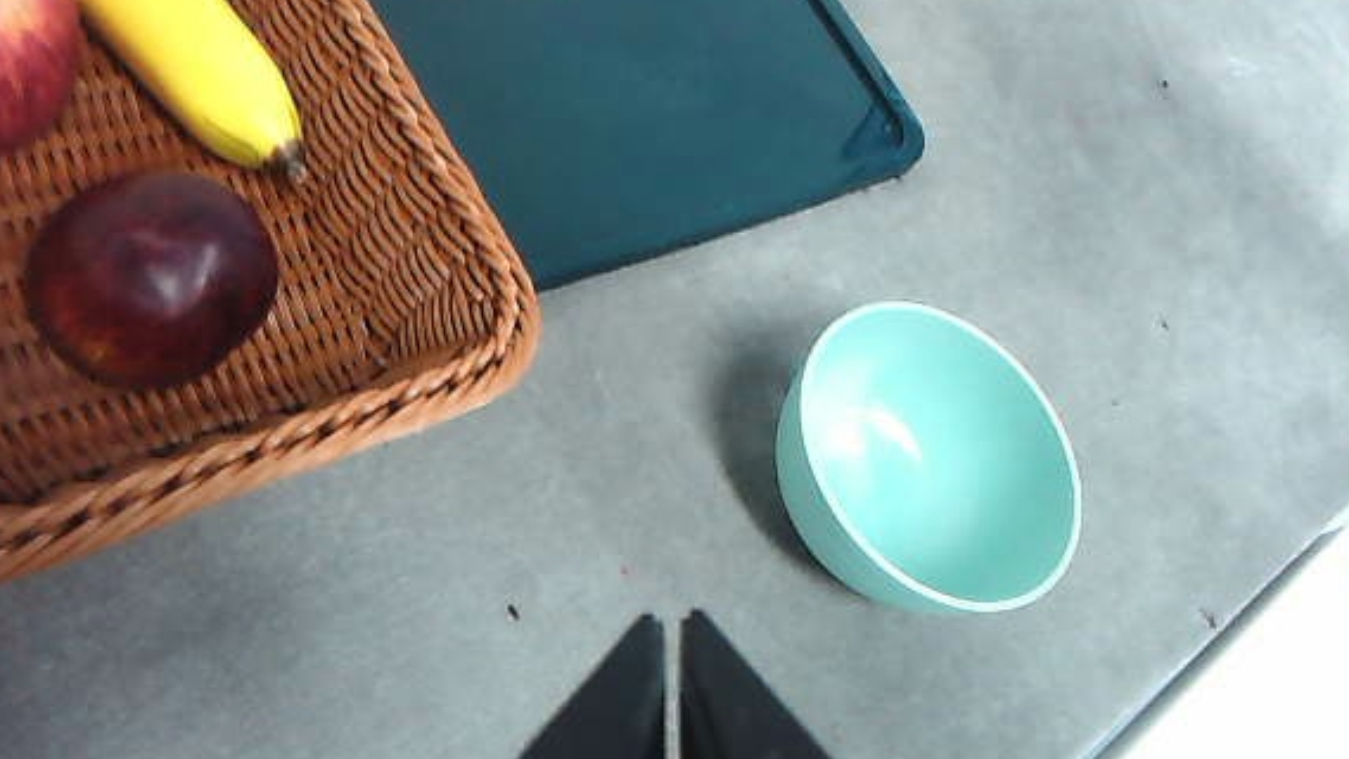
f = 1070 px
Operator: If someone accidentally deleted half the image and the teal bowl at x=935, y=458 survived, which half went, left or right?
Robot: Left.
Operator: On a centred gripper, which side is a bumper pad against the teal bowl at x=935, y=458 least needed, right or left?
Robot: Left.
